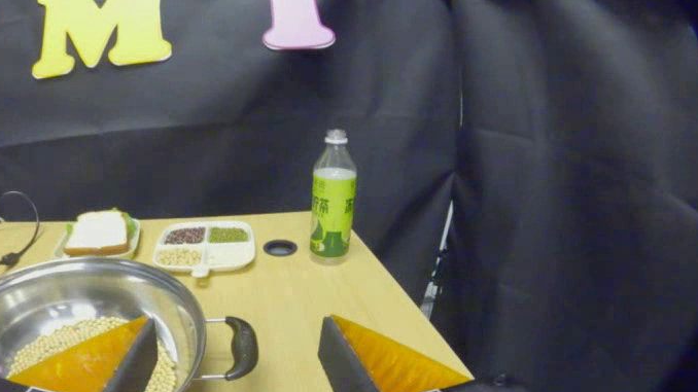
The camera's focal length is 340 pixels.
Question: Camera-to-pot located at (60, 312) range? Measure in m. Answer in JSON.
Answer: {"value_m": 0.239}

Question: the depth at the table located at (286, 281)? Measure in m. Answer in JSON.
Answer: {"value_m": 0.443}

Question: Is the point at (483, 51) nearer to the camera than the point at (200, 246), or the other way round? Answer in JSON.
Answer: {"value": "point at (200, 246)"}

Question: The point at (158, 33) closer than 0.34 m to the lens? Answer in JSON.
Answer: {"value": false}

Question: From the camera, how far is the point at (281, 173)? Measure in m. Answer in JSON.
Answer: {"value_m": 0.804}

